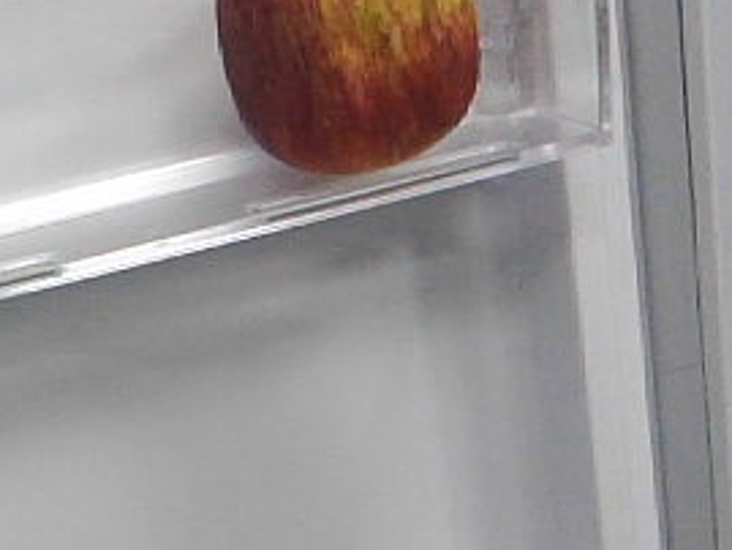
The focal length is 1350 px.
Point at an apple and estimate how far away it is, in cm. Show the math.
Position in the image: (349, 34)
Edges: (226, 77), (475, 22)
Span in the image = √((475 − 226)² + (77 − 22)²) = 255 px
True span ≈ 6.7 cm
Distance from the camera = focal length × true span / span in the image = 1350 × 6.7 / 255 = 35.5 cm
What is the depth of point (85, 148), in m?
0.395
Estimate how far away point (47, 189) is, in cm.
39.5
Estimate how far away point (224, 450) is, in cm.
44.8
